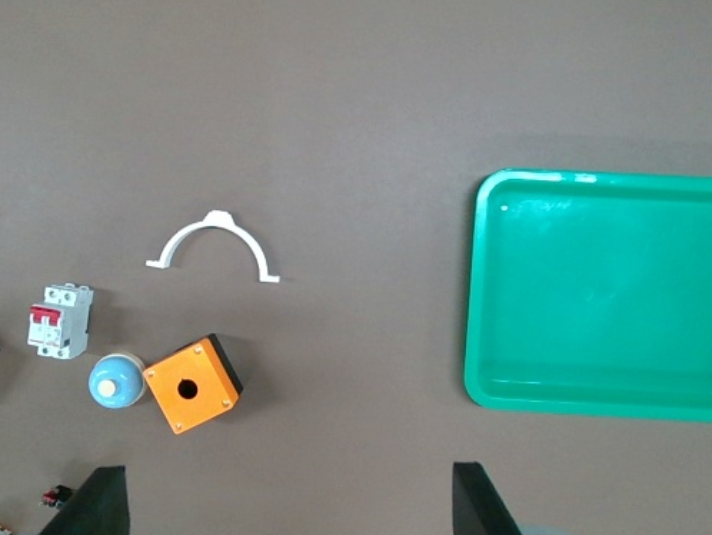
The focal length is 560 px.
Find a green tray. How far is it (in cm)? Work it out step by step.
Pixel: (626, 291)
Edge pixels: (618, 415), (631, 175)
Size in pixels = √((631 - 618)² + (415 - 175)²) = 240 px
True size ≈ 26.1 cm
Distance from the camera = focal length · true size / size in pixels = 560 · 26.1 / 240 = 60.9 cm
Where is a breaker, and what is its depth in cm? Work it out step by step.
Pixel: (57, 321)
Edge pixels: (54, 356), (63, 285)
Size in pixels = √((63 - 54)² + (356 - 285)²) = 72 px
True size ≈ 7.9 cm
Distance from the camera = focal length · true size / size in pixels = 560 · 7.9 / 72 = 61.4 cm
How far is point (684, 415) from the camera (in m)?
0.601
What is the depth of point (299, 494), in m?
0.655
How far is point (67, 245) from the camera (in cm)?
64.4
